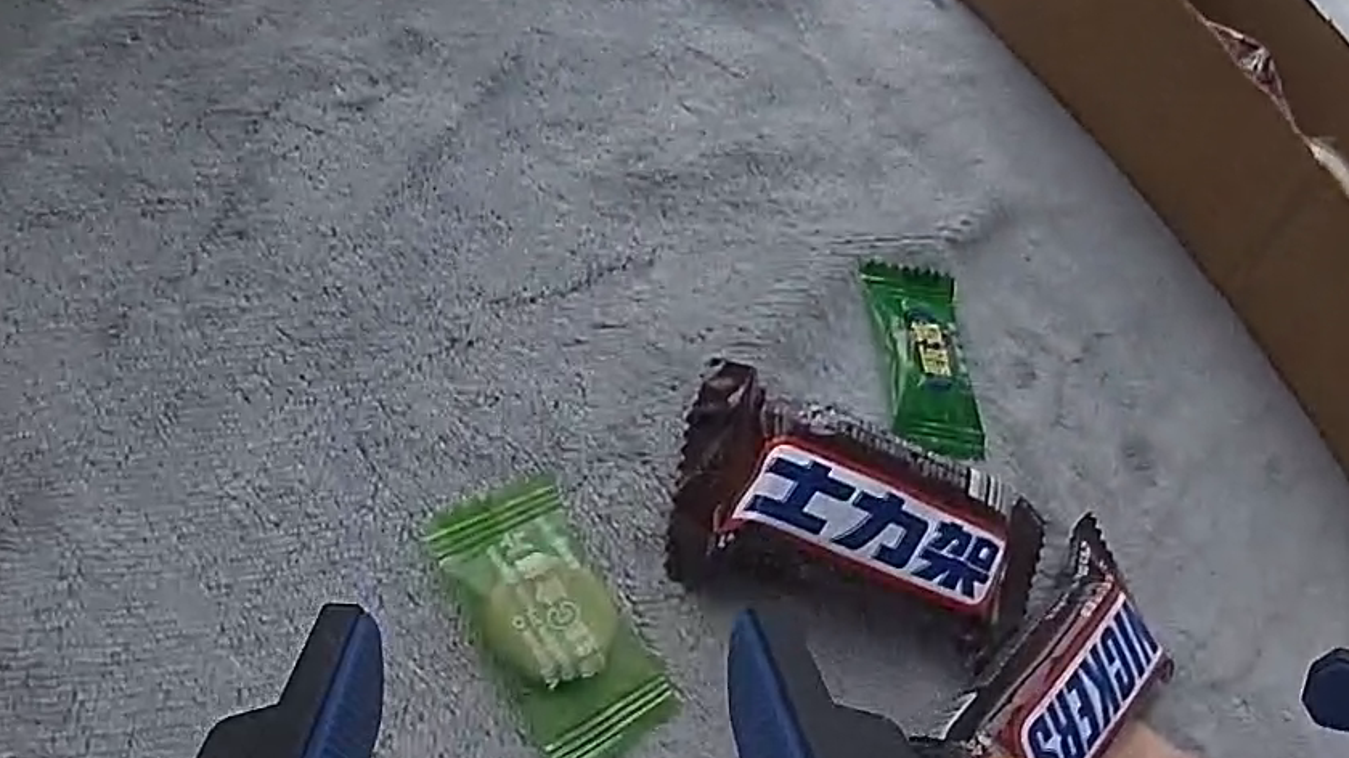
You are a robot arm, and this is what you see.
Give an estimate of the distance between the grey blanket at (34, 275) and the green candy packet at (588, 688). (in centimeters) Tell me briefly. Best guess: 12.3 centimetres.
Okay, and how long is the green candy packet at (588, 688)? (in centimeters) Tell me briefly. Best guess, 4.8 centimetres.
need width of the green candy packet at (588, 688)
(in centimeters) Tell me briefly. Around 2.4 centimetres across.
